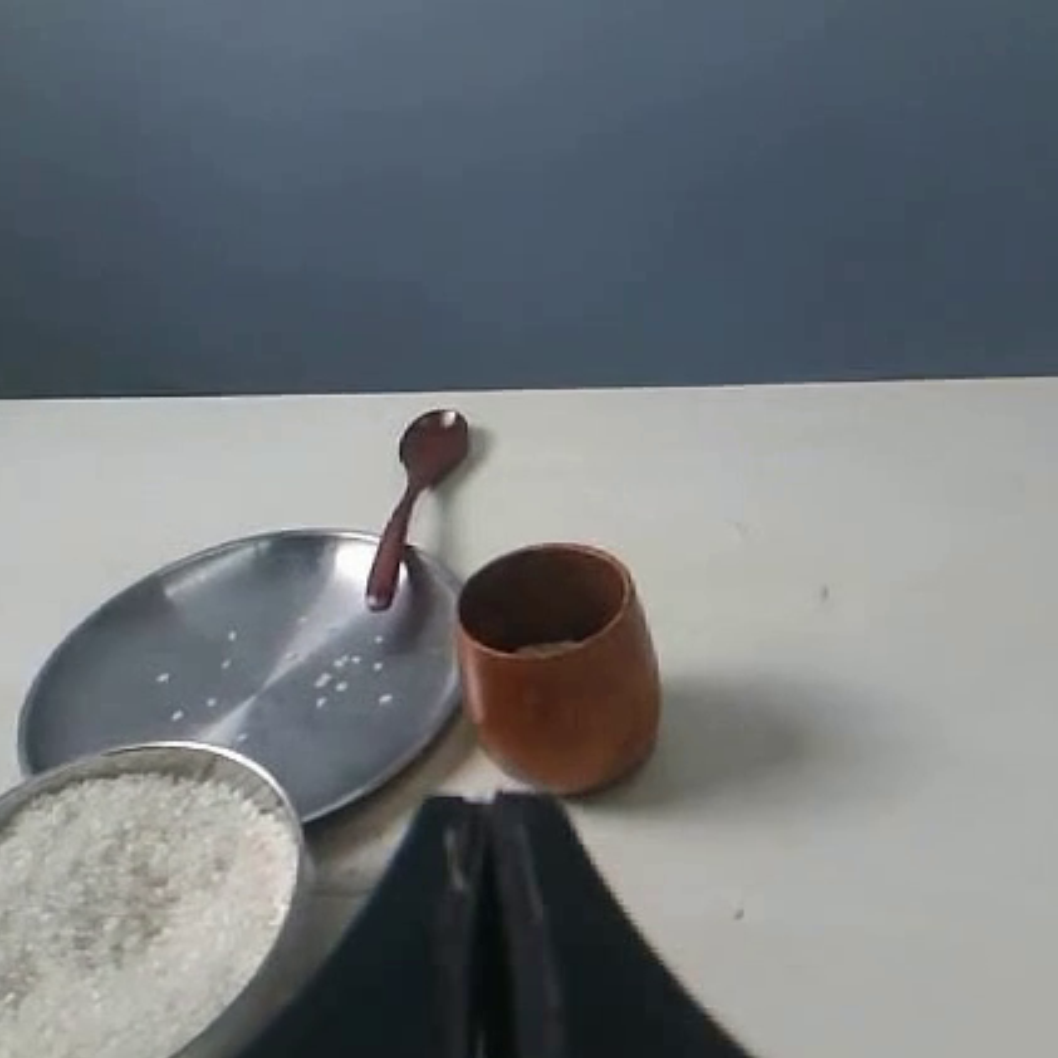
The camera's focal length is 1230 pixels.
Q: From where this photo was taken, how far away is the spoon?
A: 0.672 metres.
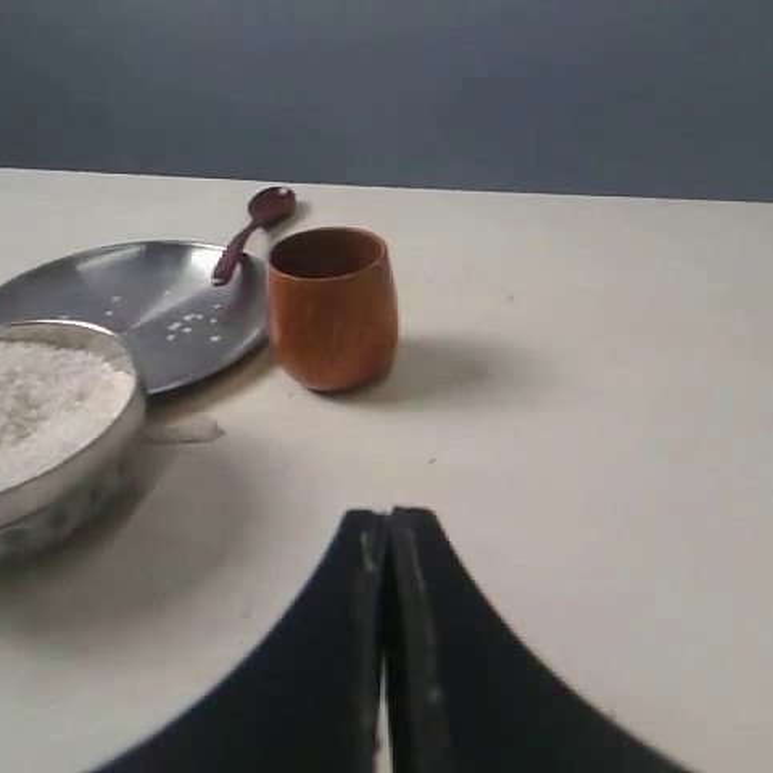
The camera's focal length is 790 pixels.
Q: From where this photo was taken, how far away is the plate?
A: 0.553 metres.
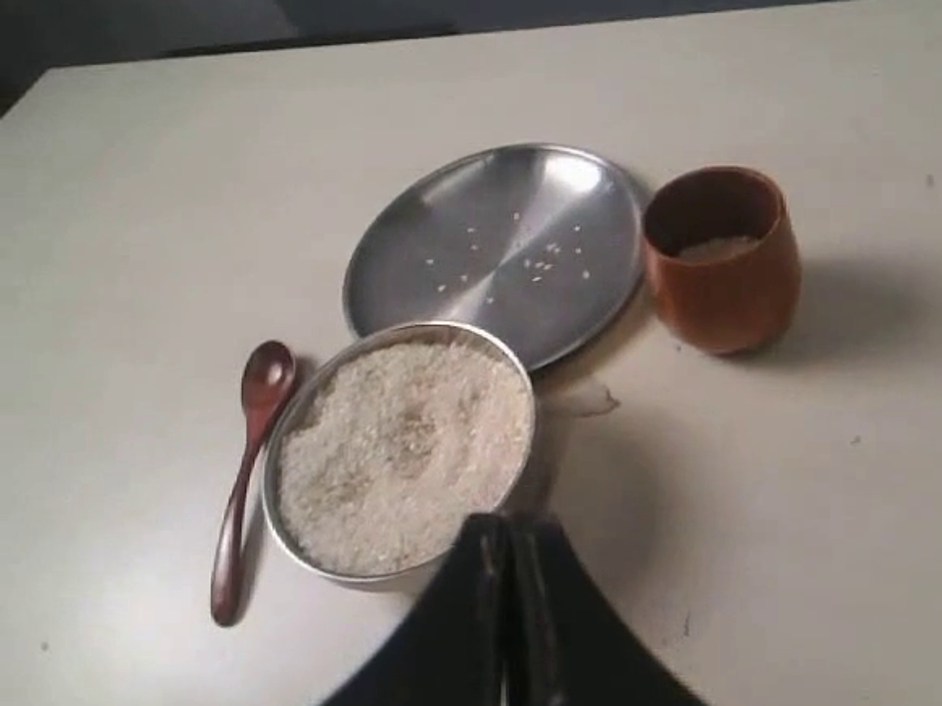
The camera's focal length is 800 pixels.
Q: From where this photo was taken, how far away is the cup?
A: 0.367 metres.
